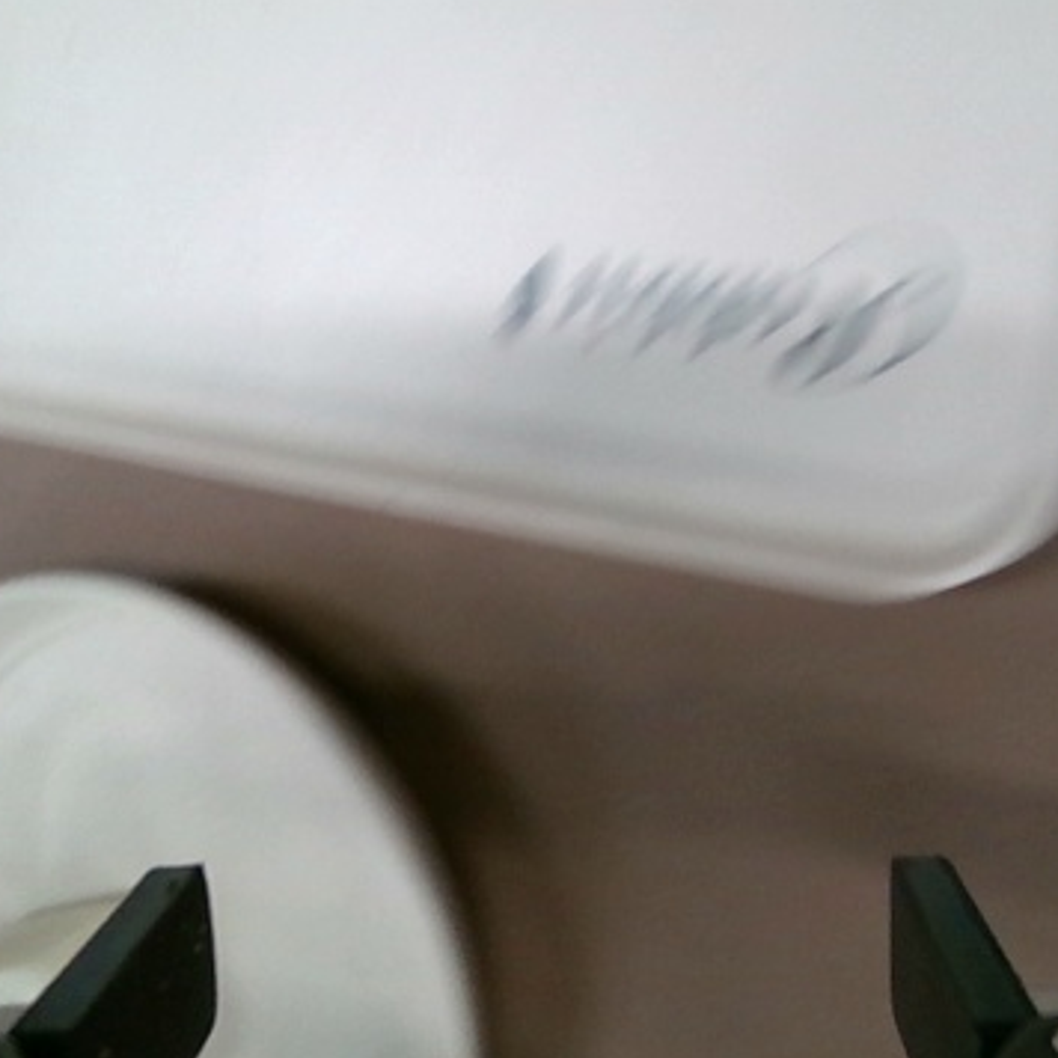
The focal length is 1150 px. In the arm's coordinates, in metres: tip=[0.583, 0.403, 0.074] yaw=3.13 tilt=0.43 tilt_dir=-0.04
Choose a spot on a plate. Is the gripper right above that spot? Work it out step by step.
Plate: at (117, 815)
Going straight down, the gripper lands at: (728, 720)
Offset right in the image ≈ -0.163 m
Offset up in the image ≈ -0.044 m
Image right, in the arm's axes = (cos(yaw), sin(yaw)) = (cos(3.13), sin(3.13)) = (-1.000, 0.012)
Image up, in the arm's axes = (-sin(yaw), cos(yaw)) = (-0.012, -1.000)
Move = offset right · image right + offset up · image up = -0.163 · (-1.000, 0.012) + (-0.044) · (-0.012, -1.000) = (0.164, 0.042) m
Target = tip + move = (0.583, 0.403) + (0.164, 0.042) = (0.747, 0.445) m
Distance to move = √(0.164² + 0.042²) = 0.169 m
Lined up (within 0.02 m)? 0.169 ≥ 0.02, so no
